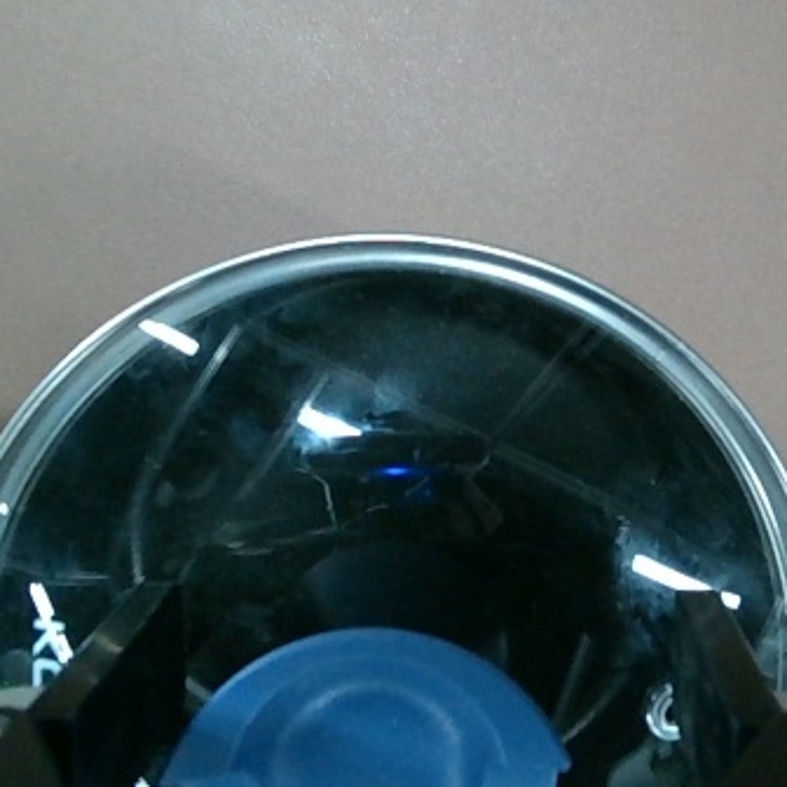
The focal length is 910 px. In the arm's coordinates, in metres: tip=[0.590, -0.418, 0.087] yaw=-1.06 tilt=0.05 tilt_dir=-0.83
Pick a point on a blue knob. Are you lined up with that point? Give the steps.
Blue knob: pixel (371, 724)
Where the gripper would land: (430, 611)
Error right in the image ≈ -0.009 m
Error up in the image ≈ -0.001 m
Image right, in the arm's axes = (cos(yaw), sin(yaw)) = (cos(-1.06), sin(-1.06)) = (0.489, -0.872)
Image up, in the arm's axes = (-sin(yaw), cos(yaw)) = (0.872, 0.489)
Move = error right × image right + error up × image up = -0.009 × (0.489, -0.872) + (-0.001) × (0.872, 0.489) = (-0.005, 0.007) m
New position = tip + move = (0.590, -0.418) + (-0.005, 0.007) = (0.585, -0.411) m
Distance to move = √((-0.005)² + 0.007²) = 0.009 m
Lined up (within 0.02 m)? 0.009 < 0.02, so yes
